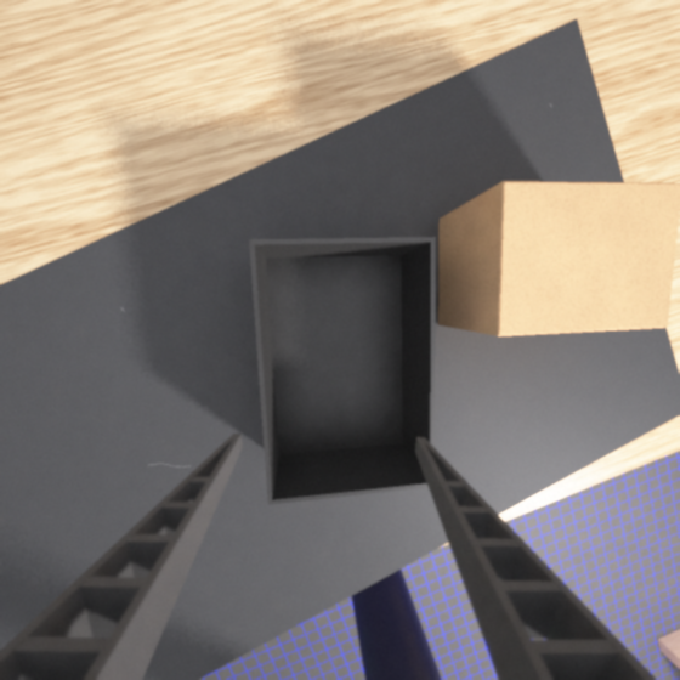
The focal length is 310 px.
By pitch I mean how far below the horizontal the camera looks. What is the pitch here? approx. 80°
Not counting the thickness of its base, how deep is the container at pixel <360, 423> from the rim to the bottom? approx. 2.3 inches
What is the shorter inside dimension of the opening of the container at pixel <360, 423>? approx. 4.1 inches
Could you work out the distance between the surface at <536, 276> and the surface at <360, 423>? approx. 6.5 inches
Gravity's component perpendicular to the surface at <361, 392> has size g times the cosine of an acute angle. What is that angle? approx. 0°
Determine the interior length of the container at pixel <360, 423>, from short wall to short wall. approx. 6.2 inches
